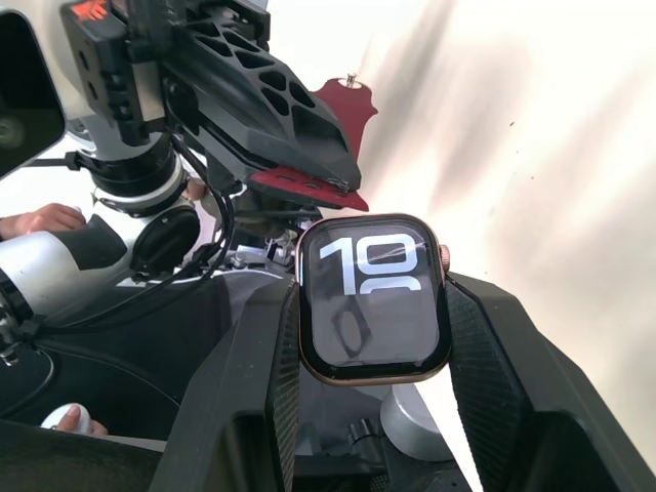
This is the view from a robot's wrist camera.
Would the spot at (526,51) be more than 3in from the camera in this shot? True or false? true
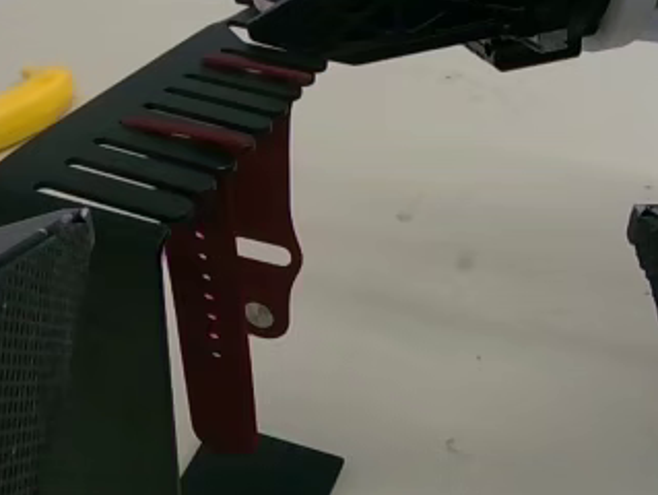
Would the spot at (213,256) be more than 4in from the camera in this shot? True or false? true
